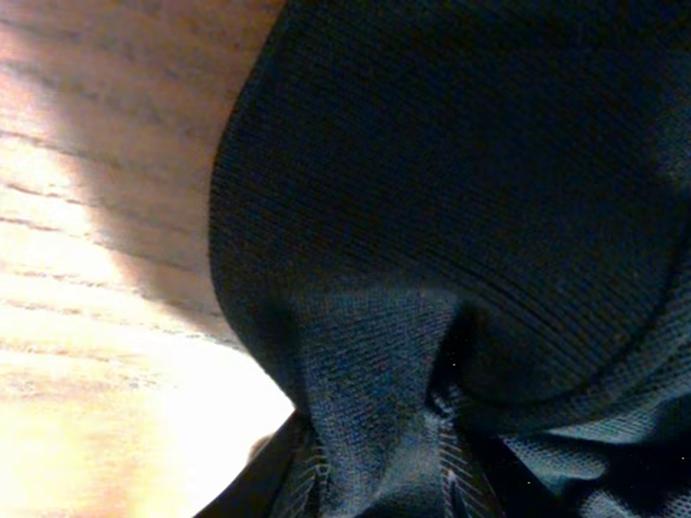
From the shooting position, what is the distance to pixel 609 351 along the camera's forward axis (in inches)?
2.61

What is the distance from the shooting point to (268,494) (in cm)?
6.2

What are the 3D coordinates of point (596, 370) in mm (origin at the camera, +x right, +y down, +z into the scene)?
(38, 17, 67)

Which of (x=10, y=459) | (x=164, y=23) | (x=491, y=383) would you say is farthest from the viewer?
(x=10, y=459)

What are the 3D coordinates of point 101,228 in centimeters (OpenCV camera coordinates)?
(-3.4, -0.4, 6.8)

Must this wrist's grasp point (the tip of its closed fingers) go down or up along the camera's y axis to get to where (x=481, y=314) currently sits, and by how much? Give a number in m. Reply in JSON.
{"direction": "up", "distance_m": 0.025}

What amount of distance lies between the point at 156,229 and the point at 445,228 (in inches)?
1.61

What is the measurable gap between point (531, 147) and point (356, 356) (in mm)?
41

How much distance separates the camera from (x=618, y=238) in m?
0.063

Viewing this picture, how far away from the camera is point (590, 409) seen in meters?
0.071

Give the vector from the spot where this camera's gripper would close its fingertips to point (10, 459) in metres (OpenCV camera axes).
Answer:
(-0.075, 0.007, 0.005)

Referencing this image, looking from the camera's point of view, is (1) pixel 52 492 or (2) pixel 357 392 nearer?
(2) pixel 357 392

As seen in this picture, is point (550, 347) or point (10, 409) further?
point (10, 409)

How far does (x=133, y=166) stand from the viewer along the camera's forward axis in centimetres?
6.2

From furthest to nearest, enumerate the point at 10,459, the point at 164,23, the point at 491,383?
the point at 10,459
the point at 491,383
the point at 164,23

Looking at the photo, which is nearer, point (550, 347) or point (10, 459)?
point (550, 347)

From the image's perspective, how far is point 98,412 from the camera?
93mm

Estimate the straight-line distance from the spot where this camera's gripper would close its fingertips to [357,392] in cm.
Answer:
2.0

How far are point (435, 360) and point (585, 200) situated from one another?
3.4 centimetres

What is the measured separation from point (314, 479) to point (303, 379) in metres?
0.022

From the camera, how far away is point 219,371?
0.088 m

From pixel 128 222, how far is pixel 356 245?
32 mm

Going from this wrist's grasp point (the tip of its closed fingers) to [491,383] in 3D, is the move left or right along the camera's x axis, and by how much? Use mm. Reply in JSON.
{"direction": "right", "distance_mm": 17}

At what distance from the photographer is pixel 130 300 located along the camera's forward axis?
0.076m

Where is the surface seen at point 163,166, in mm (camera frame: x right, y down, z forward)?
(-24, -12, 63)

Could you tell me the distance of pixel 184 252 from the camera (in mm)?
71
